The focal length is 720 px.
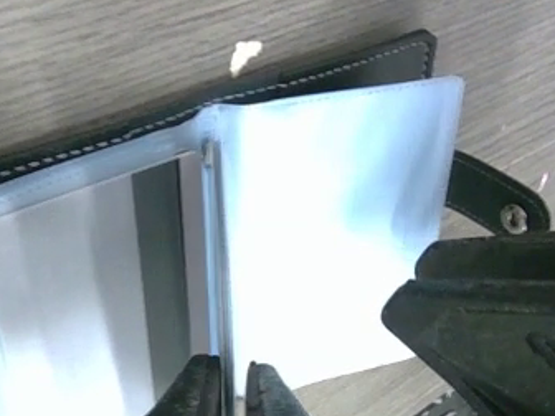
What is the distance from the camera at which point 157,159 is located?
17.0cm

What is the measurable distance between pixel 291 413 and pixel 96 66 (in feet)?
0.278

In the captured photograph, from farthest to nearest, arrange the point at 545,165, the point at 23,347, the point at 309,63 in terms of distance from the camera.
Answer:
the point at 545,165, the point at 309,63, the point at 23,347

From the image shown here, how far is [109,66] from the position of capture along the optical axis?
0.153 meters

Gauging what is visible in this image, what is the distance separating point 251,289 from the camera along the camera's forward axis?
187mm

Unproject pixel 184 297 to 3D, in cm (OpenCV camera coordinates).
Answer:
(-2.6, 2.5, 19.3)

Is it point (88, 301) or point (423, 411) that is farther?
point (423, 411)

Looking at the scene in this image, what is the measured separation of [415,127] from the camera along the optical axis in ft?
0.620

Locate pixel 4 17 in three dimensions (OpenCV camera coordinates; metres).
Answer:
(-0.051, -0.035, 0.134)

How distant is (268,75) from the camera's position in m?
0.183

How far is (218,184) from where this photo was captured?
0.174m

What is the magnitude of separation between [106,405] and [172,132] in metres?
0.077

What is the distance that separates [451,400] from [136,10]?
262mm

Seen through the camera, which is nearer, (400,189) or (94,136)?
(94,136)

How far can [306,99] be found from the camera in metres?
0.173

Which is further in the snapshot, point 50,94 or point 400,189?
point 400,189

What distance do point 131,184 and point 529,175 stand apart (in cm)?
19.2

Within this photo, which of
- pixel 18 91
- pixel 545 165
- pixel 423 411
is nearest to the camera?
pixel 18 91

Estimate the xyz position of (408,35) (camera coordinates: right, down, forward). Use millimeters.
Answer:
(37, -49, 213)

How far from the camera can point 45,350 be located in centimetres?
16.8

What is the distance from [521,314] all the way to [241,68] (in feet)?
0.284

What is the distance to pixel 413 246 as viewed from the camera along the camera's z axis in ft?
0.672
